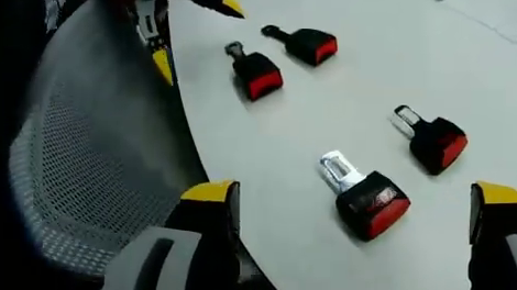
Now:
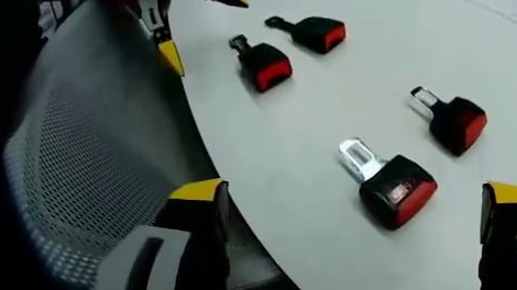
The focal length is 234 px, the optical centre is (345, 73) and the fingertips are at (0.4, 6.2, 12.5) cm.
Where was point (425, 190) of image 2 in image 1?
[398, 206]
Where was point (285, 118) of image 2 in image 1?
[274, 127]
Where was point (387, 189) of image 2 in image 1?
[361, 203]
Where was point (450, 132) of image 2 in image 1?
[429, 151]
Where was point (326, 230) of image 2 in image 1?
[302, 237]
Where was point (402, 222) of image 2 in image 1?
[374, 235]
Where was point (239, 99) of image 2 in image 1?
[232, 106]
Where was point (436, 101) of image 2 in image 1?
[418, 120]
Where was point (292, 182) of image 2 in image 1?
[274, 191]
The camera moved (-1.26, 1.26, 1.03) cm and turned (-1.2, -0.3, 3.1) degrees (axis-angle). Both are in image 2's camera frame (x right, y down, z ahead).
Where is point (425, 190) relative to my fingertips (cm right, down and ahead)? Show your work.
In image 1: (398, 206)
Lens distortion: too large to triangulate
Depth ≈ 16.3 cm
Right of the camera ≈ 6.4 cm
Down from the camera ≈ 9.4 cm
From the fingertips = (right, down, depth) - fingertips = (6.4, 9.4, 16.3) - (0.4, 6.2, 12.5) = (6.0, 3.2, 3.8) cm
If I closed now, would that point be between the fingertips? no
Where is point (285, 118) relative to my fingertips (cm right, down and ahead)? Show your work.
In image 1: (274, 127)
Lens distortion: small
Without the rotation = (274, 127) rotated by (1.2, 0.3, -3.1) degrees = (279, 125)
Shift in y = 125 - 118 = 7 px, too small to triangulate
Depth ≈ 24.9 cm
Right of the camera ≈ -6.6 cm
Down from the camera ≈ 5.0 cm
From the fingertips = (right, down, depth) - fingertips = (-6.6, 5.0, 24.9) - (0.4, 6.2, 12.5) = (-7.0, -1.2, 12.4) cm
If I closed now, would that point be between the fingertips? no
